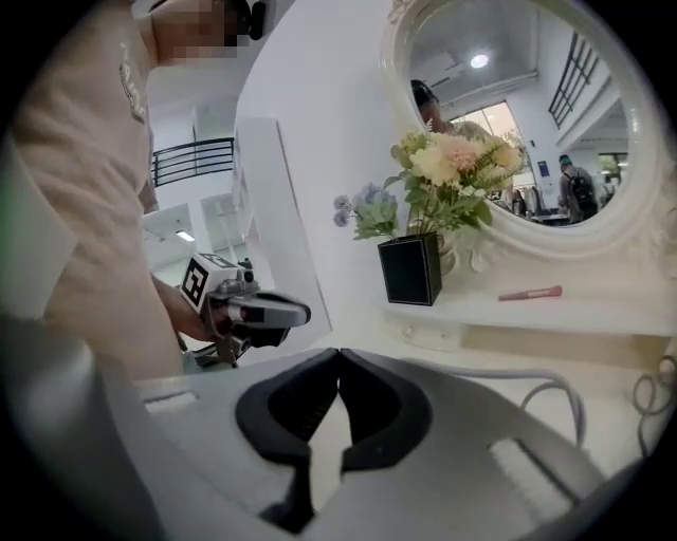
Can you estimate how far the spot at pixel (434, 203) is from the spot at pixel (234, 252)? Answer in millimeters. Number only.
3953

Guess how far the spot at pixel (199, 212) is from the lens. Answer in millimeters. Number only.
2231

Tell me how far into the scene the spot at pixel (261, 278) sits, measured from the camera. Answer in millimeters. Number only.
1489

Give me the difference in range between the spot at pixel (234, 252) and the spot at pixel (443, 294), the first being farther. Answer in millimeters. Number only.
2961

